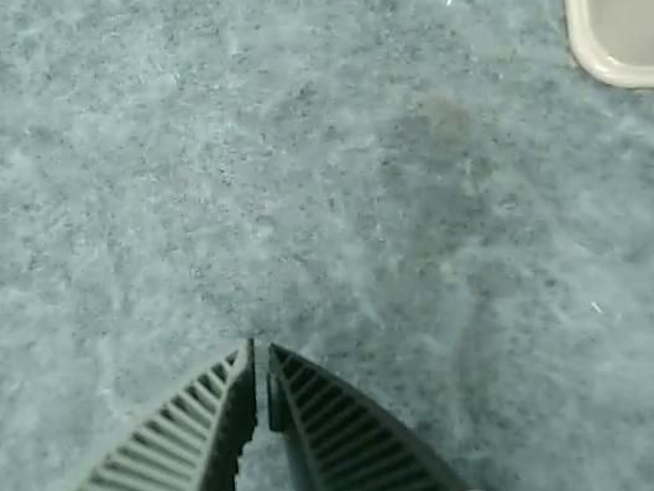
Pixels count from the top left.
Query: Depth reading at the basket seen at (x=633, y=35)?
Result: 17.8 centimetres
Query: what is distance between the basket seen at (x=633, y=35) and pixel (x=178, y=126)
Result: 14.3 centimetres
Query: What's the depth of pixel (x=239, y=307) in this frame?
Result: 15.4 centimetres
